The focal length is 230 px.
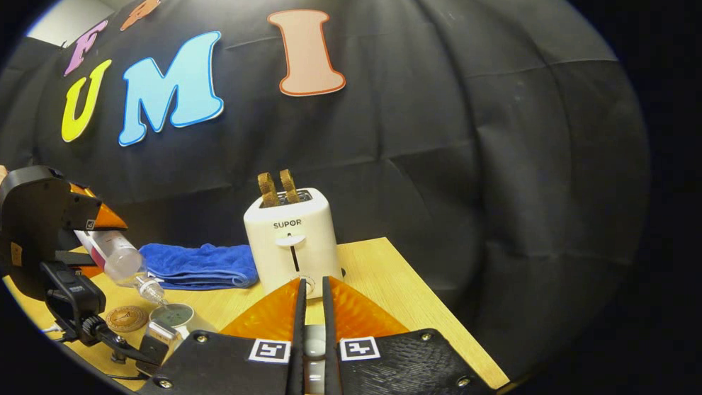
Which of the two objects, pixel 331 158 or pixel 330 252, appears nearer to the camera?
pixel 330 252

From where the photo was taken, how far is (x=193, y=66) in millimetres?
369

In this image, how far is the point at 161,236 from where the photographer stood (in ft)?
1.438

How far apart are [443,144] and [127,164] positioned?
79.8 centimetres

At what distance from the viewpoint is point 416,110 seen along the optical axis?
47.0 cm

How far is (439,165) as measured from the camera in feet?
1.546

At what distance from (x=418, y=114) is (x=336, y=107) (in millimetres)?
193

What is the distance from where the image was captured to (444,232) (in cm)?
49.9

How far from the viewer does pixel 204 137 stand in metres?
0.418

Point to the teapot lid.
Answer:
(315,345)

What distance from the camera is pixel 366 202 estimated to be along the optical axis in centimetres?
54.1

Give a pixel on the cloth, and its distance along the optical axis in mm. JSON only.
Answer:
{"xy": [200, 264], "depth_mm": 365}

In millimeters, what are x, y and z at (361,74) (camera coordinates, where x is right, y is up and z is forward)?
(39, 342, 485)

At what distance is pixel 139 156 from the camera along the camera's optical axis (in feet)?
1.240

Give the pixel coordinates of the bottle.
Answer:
[115, 253]

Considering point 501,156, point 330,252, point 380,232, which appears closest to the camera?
point 330,252

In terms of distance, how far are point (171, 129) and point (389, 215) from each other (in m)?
0.590

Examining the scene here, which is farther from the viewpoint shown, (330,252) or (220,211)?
(220,211)

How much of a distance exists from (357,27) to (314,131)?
0.375m

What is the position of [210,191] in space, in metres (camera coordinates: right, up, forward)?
(-0.324, 0.011, 0.449)

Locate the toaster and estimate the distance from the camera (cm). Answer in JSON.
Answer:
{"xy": [292, 239], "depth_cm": 27.3}
